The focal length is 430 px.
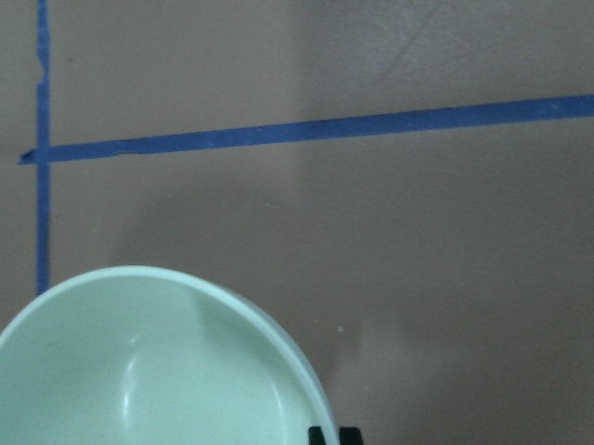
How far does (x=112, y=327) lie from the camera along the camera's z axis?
0.625 ft

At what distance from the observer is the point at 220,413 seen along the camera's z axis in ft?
0.627

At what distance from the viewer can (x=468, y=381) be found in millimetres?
241

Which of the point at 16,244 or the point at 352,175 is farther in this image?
the point at 16,244

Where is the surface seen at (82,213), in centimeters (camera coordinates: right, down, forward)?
(-16.2, -0.6, 32.2)

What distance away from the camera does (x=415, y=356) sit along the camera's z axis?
0.821 ft

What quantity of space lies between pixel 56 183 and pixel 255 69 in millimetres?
179

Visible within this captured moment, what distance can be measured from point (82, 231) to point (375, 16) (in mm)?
256

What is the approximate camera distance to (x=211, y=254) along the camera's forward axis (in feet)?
0.956

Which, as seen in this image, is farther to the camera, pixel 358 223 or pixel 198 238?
pixel 198 238

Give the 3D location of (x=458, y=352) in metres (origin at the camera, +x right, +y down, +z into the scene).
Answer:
(0.091, 0.075, 0.244)

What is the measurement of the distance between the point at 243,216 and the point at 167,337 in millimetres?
109

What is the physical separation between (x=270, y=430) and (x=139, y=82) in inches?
9.82

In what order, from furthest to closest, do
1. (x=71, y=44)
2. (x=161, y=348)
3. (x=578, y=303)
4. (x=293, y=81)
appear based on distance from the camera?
(x=71, y=44) > (x=293, y=81) > (x=578, y=303) > (x=161, y=348)

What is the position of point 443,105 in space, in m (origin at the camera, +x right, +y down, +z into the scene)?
(0.085, -0.068, 0.251)

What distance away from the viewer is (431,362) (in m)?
0.247

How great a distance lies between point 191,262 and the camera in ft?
0.970

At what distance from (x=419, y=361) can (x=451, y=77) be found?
166 mm

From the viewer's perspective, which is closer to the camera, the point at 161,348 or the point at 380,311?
the point at 161,348

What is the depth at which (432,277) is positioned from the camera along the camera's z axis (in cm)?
25.0

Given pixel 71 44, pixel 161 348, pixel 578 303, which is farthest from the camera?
pixel 71 44

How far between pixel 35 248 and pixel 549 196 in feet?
1.177

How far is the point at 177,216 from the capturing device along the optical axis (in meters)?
0.299
